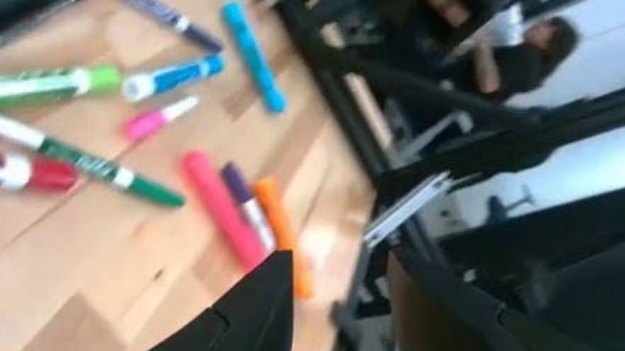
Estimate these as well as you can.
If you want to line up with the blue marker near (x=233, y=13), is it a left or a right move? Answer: left
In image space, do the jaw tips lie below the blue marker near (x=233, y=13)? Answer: yes
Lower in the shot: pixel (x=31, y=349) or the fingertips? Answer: pixel (x=31, y=349)
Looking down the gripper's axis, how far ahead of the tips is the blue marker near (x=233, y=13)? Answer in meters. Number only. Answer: 0.412
